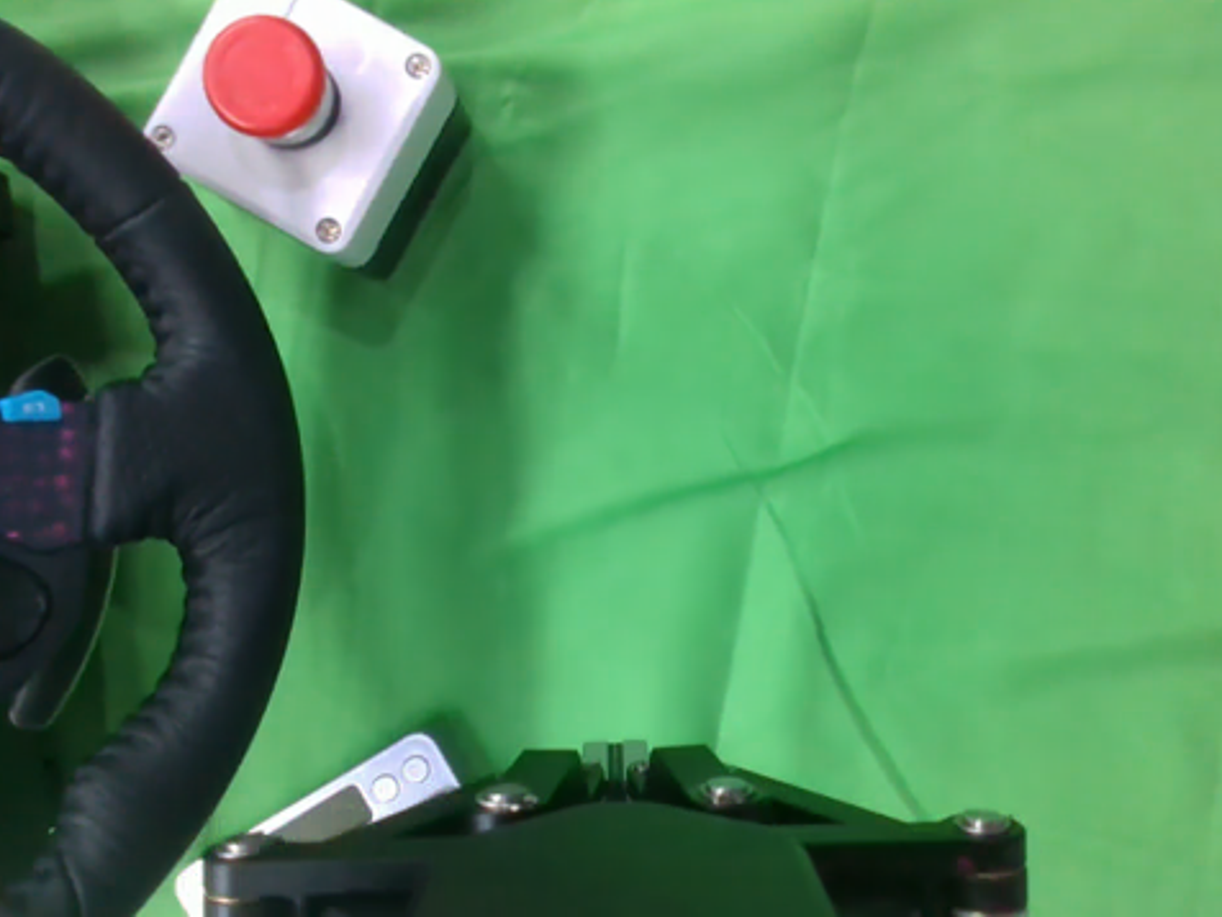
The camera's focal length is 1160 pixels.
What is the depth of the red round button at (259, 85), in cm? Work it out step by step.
Real span ≈ 3.4 cm
Endpoints: (210, 108), (323, 57)
Apparent span = √((323 - 210)² + (108 - 57)²) = 124 px
Distance from the camera = focal length · real span / apparent span = 1160 · 3.4 / 124 = 31.8 cm
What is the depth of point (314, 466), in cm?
41.9
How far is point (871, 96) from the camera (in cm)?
41.9
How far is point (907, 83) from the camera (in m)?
0.419
